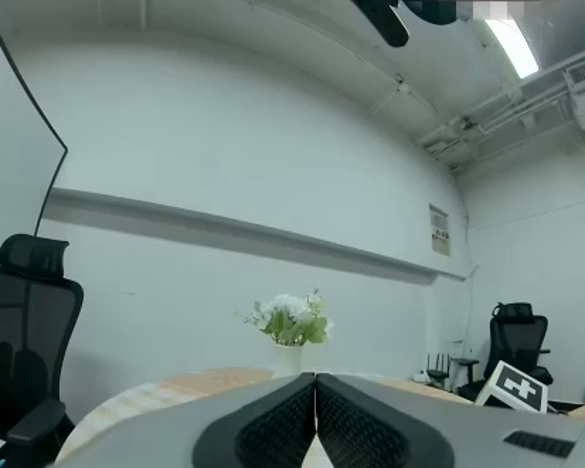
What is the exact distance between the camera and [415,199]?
199.6 cm

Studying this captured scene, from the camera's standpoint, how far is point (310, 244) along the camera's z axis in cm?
154.4

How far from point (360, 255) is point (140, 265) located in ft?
5.099

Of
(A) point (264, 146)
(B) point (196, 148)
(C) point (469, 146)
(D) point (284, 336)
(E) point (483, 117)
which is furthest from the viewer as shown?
(C) point (469, 146)

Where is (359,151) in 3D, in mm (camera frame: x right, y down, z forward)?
(575, -748, 1815)

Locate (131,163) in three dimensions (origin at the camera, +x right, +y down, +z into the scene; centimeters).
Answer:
(-93.6, -43.3, 109.4)

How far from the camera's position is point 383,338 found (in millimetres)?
1557

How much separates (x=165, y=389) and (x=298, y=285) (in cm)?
104.9

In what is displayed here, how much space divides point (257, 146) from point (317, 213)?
0.612 metres

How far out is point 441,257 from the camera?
196.1 cm

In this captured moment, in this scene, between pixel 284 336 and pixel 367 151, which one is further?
pixel 367 151

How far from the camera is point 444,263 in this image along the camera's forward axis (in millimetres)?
1961

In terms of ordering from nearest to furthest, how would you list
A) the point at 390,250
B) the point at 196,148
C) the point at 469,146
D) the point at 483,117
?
the point at 196,148, the point at 390,250, the point at 483,117, the point at 469,146

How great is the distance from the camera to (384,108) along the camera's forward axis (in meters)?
2.075

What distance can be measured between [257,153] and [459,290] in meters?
2.587

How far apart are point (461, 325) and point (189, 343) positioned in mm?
2766

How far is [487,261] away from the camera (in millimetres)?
1943

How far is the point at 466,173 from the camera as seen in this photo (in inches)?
98.71

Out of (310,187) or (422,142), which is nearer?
(310,187)

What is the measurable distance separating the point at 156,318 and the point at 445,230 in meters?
2.822

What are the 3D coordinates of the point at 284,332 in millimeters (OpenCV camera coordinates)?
(-18, 180, 364)

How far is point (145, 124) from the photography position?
46.35 inches

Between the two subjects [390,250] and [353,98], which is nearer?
[390,250]
